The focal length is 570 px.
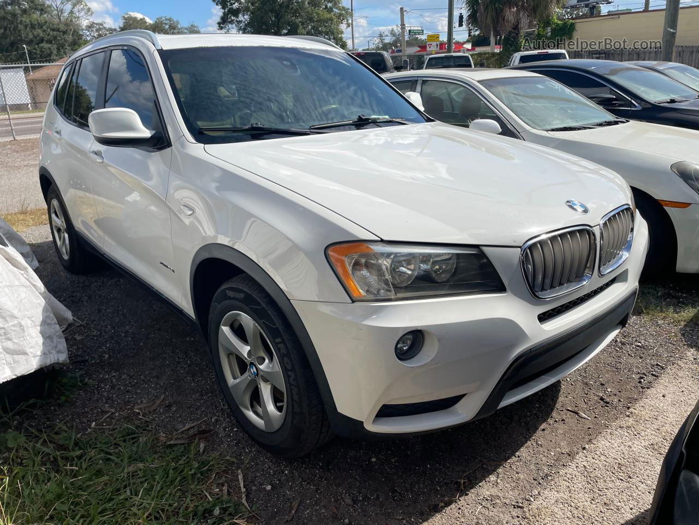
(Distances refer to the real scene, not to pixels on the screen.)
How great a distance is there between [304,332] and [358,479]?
806 millimetres

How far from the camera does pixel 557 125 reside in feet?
16.5

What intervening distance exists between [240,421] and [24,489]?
0.88 m

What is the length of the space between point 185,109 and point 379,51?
52.5 ft

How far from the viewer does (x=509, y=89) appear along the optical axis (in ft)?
17.8

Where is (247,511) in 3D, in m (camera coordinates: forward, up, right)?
(2.23, -0.97, -0.40)

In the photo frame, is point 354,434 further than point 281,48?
No

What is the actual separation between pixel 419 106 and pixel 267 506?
8.93 feet

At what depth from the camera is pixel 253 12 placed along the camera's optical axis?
45.9 m

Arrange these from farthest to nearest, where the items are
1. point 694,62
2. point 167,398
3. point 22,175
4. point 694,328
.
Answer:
point 694,62 > point 22,175 > point 694,328 > point 167,398

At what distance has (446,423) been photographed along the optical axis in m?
2.04

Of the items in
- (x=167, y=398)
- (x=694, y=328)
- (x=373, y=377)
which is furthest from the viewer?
(x=694, y=328)

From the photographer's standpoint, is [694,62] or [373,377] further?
[694,62]

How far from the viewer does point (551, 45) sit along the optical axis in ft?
100

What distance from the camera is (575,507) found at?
2246 millimetres

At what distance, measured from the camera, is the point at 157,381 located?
3.18 m

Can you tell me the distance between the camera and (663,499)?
146cm

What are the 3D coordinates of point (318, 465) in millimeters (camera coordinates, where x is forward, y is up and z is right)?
(2510, -885, -135)

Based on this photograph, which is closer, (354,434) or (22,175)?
(354,434)

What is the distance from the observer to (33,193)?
840cm

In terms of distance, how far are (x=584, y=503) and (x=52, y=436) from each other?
2.34 metres

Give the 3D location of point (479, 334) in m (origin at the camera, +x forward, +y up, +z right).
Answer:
(1.94, -0.24, 0.44)

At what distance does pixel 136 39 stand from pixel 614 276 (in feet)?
9.47
